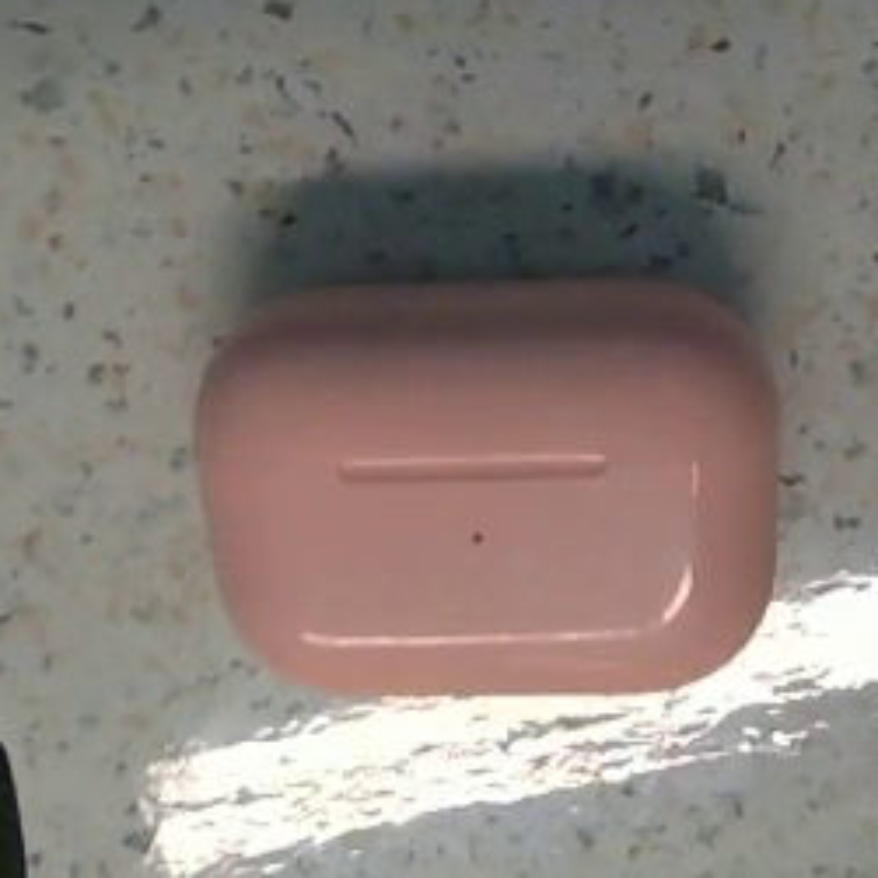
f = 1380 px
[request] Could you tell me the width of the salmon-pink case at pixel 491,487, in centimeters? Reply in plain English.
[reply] From the image, the width of the salmon-pink case at pixel 491,487 is estimated at 5.8 centimetres.
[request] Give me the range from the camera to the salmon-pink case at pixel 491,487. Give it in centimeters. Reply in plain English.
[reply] The z-distance from the camera to the salmon-pink case at pixel 491,487 is 13.4 centimetres.
